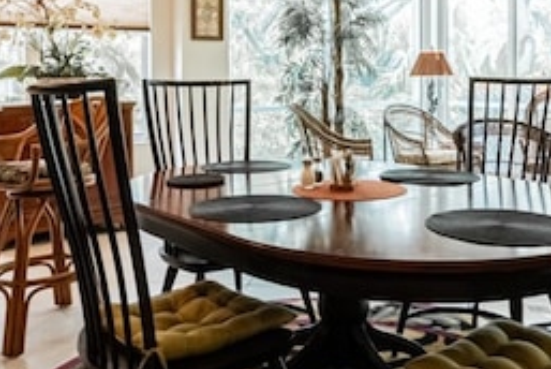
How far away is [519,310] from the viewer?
8.01ft

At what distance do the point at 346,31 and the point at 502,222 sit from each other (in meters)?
4.20

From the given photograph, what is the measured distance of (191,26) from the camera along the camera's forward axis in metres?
5.24

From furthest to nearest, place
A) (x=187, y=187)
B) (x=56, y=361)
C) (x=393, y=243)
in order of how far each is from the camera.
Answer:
(x=56, y=361)
(x=187, y=187)
(x=393, y=243)

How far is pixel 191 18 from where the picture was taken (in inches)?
206

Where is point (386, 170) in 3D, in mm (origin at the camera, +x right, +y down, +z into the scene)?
(432, -61, 2472)

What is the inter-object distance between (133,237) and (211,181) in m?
0.81

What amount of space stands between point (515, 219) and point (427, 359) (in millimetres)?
429

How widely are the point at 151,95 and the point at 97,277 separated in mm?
1547

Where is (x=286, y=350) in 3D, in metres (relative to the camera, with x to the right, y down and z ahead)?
(0.03, 0.41, 1.74)

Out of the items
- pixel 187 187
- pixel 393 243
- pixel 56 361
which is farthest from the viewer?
pixel 56 361

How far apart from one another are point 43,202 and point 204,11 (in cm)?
280

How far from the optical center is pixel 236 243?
1552 mm

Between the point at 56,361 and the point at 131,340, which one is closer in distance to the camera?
the point at 131,340

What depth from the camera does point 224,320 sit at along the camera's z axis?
5.79 feet

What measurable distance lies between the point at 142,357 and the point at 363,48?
186 inches

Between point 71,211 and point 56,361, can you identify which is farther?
point 56,361

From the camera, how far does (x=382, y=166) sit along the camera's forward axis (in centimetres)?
260

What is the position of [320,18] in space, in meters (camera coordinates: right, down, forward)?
(0.40, -1.46, 5.50)

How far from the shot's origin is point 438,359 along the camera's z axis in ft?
4.83

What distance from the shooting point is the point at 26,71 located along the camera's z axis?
3.69m

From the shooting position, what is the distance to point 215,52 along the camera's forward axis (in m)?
5.43

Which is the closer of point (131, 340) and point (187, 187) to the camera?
point (131, 340)
